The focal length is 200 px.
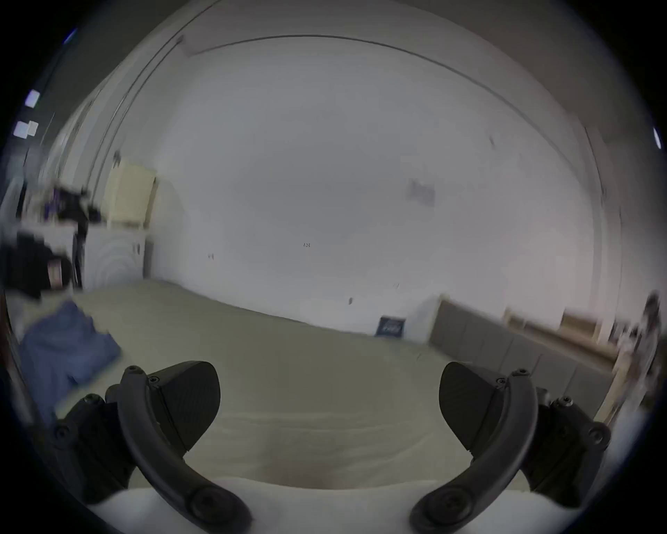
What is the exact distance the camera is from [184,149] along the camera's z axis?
108.7cm

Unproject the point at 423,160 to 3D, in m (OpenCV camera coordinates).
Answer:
(0.639, -0.756, 1.178)

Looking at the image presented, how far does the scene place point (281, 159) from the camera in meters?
1.137

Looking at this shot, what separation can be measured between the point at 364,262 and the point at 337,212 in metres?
0.347

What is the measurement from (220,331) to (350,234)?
34.89 inches

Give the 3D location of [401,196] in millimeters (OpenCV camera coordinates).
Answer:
(441, -462, 1191)

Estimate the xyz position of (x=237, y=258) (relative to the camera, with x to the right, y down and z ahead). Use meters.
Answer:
(-0.615, -0.057, 1.165)

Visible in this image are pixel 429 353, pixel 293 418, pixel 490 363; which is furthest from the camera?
pixel 429 353

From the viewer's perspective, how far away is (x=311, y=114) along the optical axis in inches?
43.90

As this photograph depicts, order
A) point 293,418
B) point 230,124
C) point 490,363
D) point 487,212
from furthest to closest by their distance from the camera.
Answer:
1. point 487,212
2. point 230,124
3. point 490,363
4. point 293,418

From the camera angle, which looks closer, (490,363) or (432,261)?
(490,363)

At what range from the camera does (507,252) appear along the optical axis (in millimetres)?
1255

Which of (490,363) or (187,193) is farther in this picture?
(187,193)

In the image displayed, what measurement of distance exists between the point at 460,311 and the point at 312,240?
94.1 cm

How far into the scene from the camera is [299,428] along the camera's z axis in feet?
1.211

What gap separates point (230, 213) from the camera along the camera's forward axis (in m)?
1.147

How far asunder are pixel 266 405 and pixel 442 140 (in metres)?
1.838

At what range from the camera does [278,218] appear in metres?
1.164

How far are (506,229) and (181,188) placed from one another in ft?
8.650

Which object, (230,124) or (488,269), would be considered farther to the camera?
(488,269)

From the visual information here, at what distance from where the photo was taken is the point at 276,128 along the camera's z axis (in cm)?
111.4

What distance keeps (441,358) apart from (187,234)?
179.2cm

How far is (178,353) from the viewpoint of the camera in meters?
0.475
